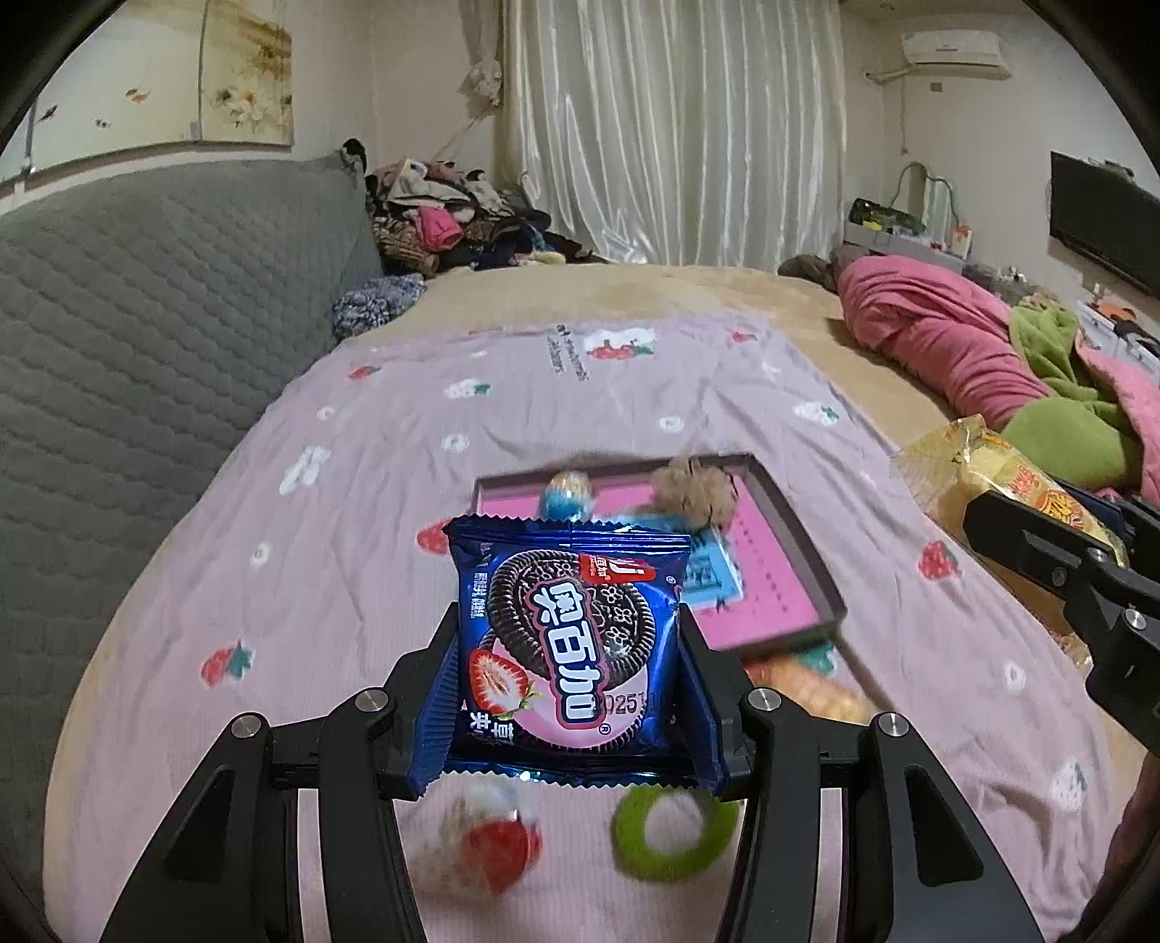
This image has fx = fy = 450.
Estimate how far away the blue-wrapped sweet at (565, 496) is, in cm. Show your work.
Real span ≈ 5.0 cm
Opposite edges: (540, 496), (594, 496)
Span in the image = 594 - 540 = 54 px
Depth = focal length * real span / span in the image = 450 * 5.0 / 54 = 41.7 cm
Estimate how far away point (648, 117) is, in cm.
176.7
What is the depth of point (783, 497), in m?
0.417
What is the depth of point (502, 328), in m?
0.878
